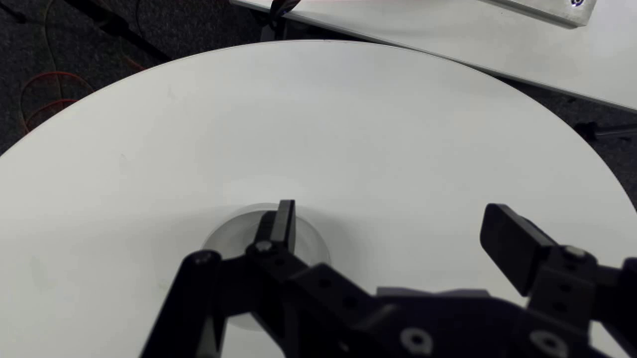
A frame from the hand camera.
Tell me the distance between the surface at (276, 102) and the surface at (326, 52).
About 8.2 cm.
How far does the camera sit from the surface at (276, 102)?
Roughly 40.7 cm from the viewpoint.
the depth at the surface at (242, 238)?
Its depth is about 42.3 cm.
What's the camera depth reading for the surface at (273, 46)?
Roughly 39.0 cm.
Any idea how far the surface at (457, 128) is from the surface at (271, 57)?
Close to 25.1 cm.
